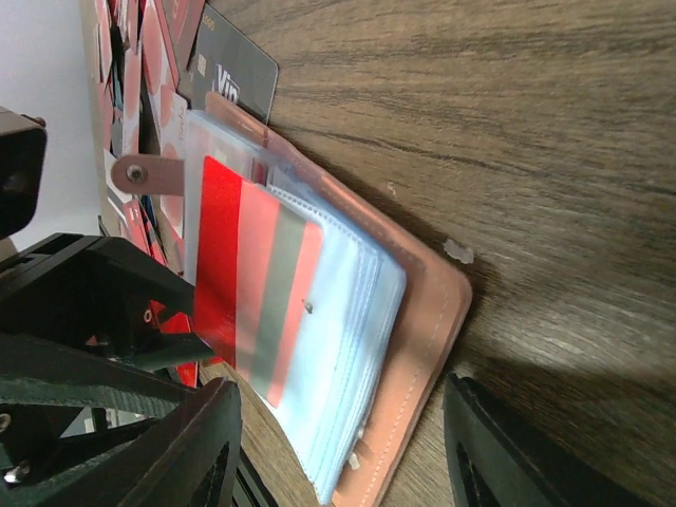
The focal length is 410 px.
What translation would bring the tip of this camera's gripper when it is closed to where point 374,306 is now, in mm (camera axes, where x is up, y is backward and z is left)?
(21, -8, -8)

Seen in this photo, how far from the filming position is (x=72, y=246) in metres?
0.178

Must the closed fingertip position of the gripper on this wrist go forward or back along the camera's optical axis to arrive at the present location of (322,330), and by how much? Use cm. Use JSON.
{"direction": "forward", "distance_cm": 2.7}

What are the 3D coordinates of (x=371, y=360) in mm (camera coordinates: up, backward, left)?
(-28, -108, -9)

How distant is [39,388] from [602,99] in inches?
6.15

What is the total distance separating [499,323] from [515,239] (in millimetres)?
18

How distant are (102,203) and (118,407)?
539 mm

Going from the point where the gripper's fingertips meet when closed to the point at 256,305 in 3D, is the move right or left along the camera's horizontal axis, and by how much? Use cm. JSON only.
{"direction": "left", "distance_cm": 3.0}

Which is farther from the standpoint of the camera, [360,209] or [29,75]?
[29,75]

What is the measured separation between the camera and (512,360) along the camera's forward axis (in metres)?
0.085

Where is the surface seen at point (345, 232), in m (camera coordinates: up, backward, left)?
(0.005, -0.106, -0.003)

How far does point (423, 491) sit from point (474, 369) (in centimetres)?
4.5

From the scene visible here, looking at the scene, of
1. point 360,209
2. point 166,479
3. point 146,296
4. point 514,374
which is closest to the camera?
point 166,479

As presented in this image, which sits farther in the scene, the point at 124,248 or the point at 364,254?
the point at 124,248

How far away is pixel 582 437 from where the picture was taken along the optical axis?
0.075 metres

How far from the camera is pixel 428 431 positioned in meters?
0.108

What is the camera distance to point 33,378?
0.120 metres

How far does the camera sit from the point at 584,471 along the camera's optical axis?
0.056 meters

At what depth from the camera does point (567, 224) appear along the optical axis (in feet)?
0.237

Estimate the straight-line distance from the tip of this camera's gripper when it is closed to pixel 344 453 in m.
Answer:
0.041

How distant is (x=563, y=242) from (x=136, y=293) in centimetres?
16.7

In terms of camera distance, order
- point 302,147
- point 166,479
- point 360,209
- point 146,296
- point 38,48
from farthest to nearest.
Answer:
point 38,48 → point 146,296 → point 302,147 → point 360,209 → point 166,479

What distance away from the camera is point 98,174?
591 millimetres

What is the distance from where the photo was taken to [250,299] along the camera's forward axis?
14.8cm

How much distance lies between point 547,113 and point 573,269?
0.028 m

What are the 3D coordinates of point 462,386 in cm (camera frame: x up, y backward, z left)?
(-2.9, -8.9, -2.7)

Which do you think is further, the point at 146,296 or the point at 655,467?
the point at 146,296
